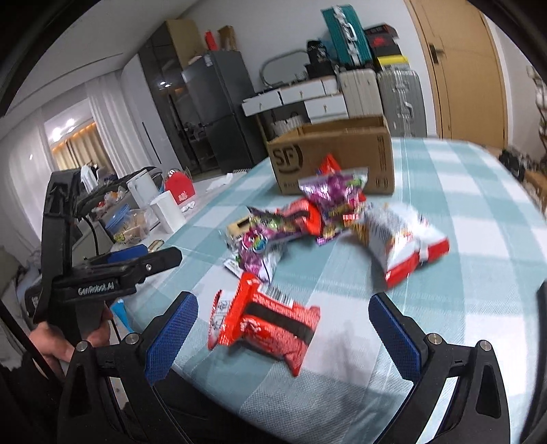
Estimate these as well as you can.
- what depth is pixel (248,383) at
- Pixel (248,383) sits about 0.13 metres away.
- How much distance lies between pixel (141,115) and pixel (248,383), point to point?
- Best guess: 3.79 metres.
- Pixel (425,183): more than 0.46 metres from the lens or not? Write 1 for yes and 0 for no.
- 0
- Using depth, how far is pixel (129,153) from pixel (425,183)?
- The distance is about 3.75 metres.
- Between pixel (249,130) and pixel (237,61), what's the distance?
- That's roughly 1.02 metres.
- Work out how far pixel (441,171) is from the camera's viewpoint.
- The depth is 0.29 metres.
